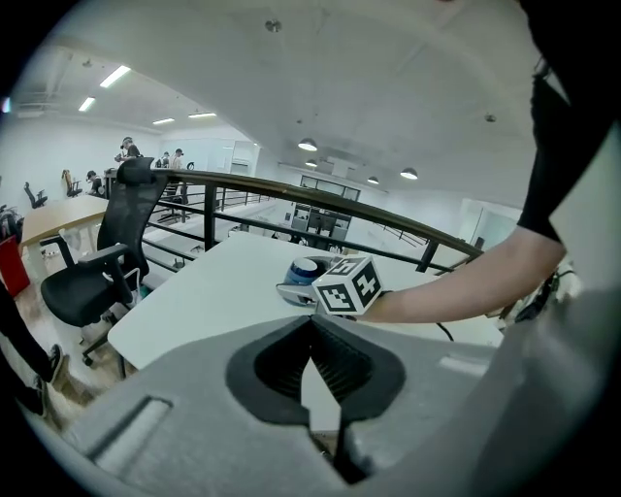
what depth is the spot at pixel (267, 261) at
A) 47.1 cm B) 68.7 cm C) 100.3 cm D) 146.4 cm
A
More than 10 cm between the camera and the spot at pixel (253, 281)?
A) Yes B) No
A
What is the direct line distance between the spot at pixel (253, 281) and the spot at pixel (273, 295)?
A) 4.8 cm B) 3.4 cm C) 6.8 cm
C
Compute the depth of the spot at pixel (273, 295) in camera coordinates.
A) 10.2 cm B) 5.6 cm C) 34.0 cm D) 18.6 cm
C
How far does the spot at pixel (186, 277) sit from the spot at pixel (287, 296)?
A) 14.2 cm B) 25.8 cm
B
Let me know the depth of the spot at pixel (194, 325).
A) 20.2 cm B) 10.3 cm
A
